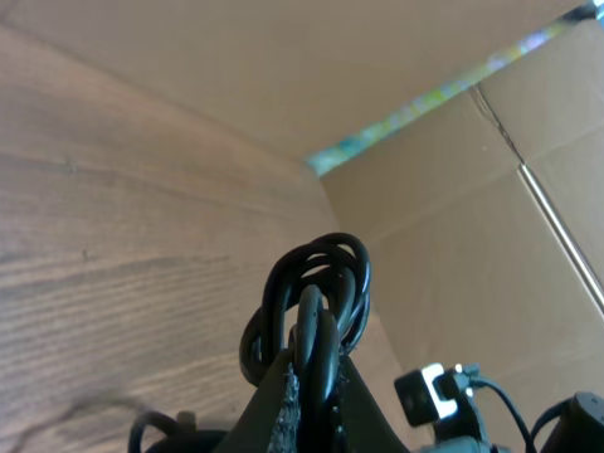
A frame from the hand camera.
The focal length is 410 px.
Between the spot at pixel (x=121, y=274) and the spot at pixel (x=394, y=277), the lens is nearest to the spot at pixel (x=121, y=274).
The camera is separated from the spot at pixel (x=34, y=215) by 0.350 m.
Seen from the camera, the spot at pixel (x=501, y=213) lies at a depth of 0.851 m.
The spot at pixel (x=14, y=196) and the spot at pixel (x=501, y=213) are 0.833 m apart.
